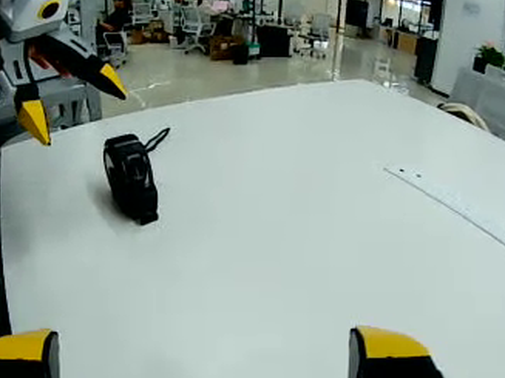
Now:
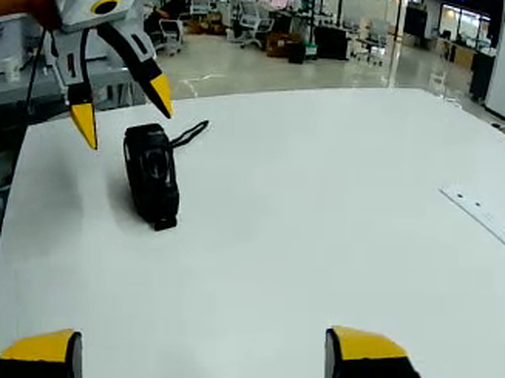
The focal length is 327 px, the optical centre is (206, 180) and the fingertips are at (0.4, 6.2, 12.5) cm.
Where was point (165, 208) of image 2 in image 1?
[147, 204]
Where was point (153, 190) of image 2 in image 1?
[135, 190]
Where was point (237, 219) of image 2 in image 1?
[208, 211]
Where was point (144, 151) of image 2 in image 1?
[126, 157]
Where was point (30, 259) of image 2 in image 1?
[24, 266]
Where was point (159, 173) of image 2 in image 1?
[140, 175]
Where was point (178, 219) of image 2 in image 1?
[159, 214]
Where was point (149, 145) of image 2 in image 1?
[129, 152]
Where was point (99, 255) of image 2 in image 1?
[89, 256]
